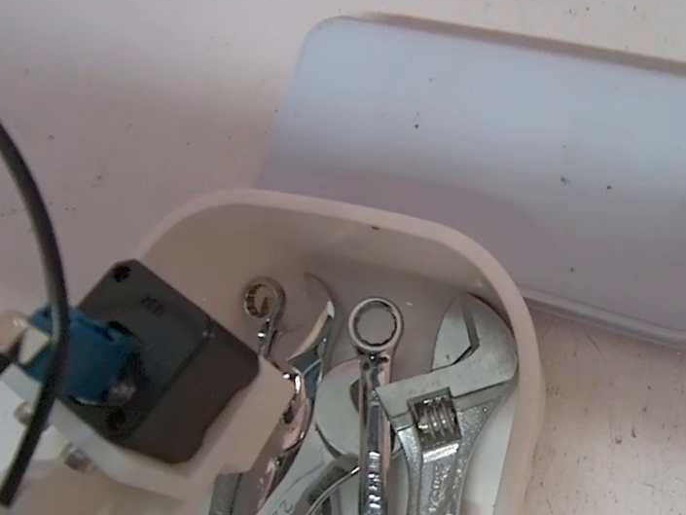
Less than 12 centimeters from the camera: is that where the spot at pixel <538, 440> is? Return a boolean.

false

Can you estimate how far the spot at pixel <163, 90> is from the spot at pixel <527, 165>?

21.4 centimeters

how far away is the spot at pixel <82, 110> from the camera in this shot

41.9 centimeters

